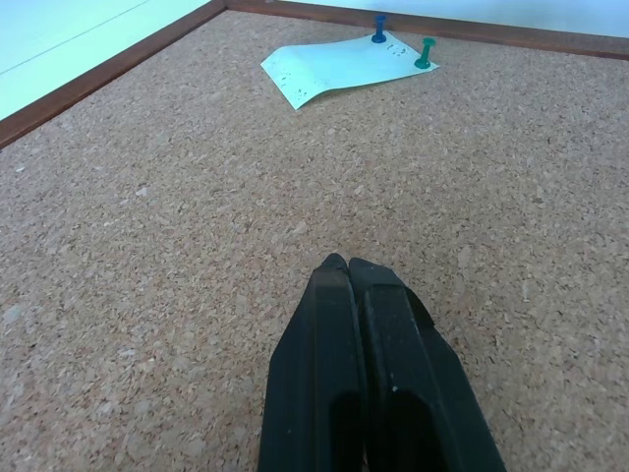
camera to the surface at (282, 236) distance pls 12.1 centimeters
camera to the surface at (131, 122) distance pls 17.2 centimeters
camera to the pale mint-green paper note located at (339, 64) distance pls 19.1 centimeters
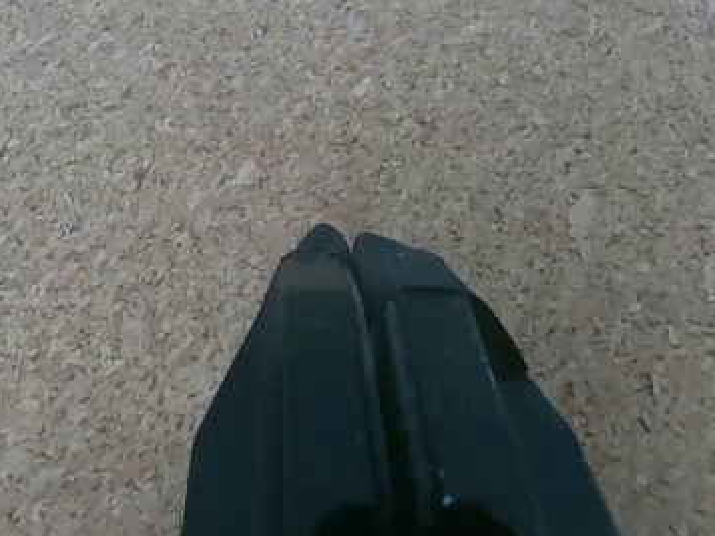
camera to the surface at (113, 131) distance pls 12.9 centimeters
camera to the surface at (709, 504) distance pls 9.2 centimeters
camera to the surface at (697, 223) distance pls 11.3 centimeters
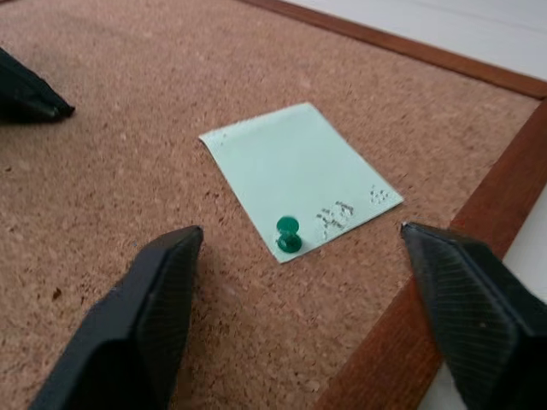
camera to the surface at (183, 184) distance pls 13.1 centimeters
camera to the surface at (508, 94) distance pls 16.6 centimeters
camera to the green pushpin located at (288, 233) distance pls 10.2 centimeters
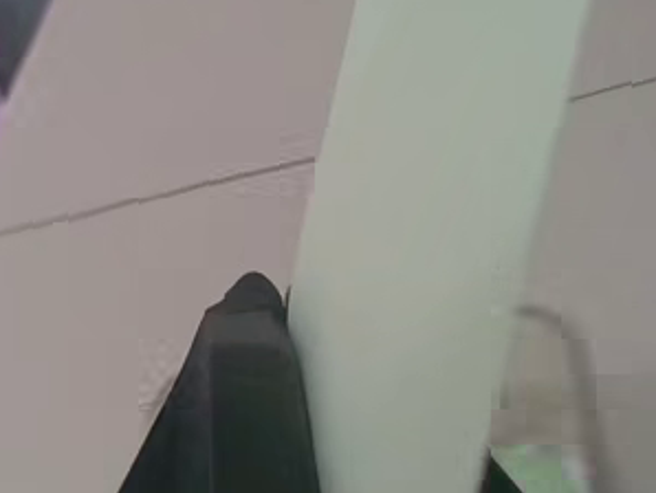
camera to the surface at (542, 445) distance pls 22.9 centimeters
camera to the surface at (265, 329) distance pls 8.0 centimeters
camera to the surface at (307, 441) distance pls 6.8 centimeters
